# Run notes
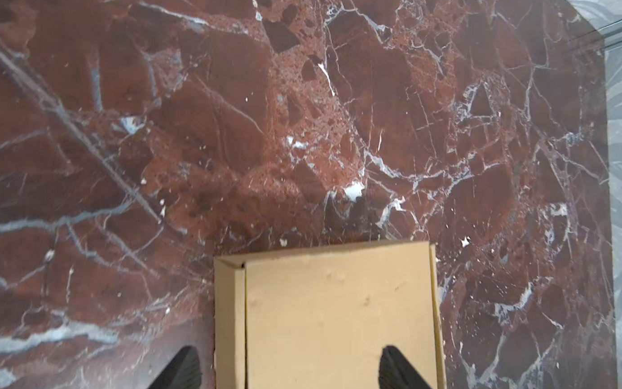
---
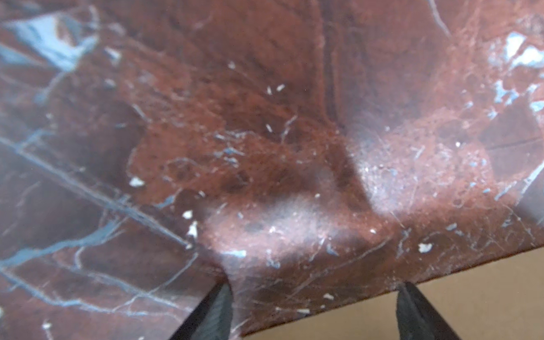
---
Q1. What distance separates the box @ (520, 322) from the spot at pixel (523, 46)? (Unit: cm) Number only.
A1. 9.5

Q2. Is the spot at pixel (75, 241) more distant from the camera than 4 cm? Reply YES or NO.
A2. YES

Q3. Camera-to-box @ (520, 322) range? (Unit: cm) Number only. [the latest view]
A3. 9.7

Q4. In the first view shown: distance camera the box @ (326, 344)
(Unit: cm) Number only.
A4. 17.7

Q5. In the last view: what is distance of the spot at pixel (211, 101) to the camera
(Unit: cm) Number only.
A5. 6.8

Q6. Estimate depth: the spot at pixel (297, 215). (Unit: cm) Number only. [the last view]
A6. 8.9

